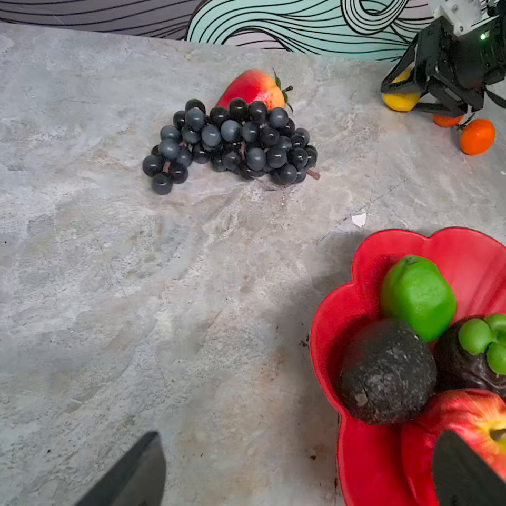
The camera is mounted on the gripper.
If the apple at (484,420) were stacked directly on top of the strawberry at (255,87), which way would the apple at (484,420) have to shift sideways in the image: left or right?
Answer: left
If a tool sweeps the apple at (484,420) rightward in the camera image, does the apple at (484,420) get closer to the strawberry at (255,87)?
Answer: no
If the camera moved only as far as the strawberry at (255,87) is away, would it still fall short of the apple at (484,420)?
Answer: no
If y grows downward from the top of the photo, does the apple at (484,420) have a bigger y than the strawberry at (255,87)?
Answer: yes
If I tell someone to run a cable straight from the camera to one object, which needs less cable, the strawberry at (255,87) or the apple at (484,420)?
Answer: the apple
